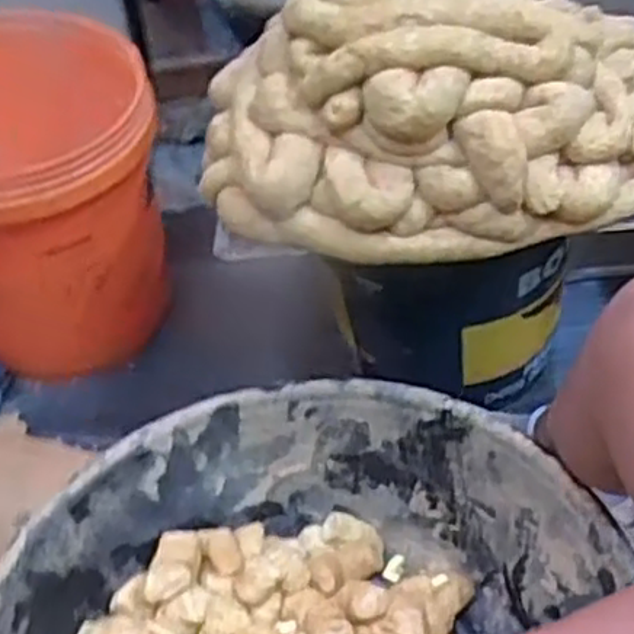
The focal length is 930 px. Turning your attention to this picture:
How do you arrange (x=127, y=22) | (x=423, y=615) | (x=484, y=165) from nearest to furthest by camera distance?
(x=484, y=165) < (x=423, y=615) < (x=127, y=22)

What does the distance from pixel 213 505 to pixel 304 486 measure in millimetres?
93

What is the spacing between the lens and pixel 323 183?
2.591ft

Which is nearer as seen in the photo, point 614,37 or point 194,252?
point 614,37

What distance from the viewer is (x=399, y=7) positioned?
31.89 inches

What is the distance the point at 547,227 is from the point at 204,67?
86.6 centimetres

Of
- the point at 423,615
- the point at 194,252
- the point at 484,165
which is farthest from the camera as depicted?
the point at 194,252

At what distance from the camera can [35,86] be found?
113.2 cm

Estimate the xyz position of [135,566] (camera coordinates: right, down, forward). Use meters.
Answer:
(-0.174, 0.243, 0.915)

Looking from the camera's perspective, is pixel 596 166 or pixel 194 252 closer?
pixel 596 166

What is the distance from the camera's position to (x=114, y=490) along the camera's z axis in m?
0.885

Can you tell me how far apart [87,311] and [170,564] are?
14.75 inches

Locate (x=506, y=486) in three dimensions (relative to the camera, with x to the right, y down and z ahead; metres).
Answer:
(0.180, 0.161, 0.861)

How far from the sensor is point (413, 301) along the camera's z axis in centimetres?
92.4

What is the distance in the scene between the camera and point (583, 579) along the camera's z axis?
0.796 m

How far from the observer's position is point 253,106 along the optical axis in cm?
83.6

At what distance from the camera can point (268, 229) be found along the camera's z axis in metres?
0.825

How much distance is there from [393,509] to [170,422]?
241mm

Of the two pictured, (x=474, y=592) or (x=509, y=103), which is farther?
(x=474, y=592)

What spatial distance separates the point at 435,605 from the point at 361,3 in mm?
543

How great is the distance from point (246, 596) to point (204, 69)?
3.002 ft

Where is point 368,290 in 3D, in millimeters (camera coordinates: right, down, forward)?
(52, -25, 920)

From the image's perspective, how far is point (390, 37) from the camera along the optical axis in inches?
29.96
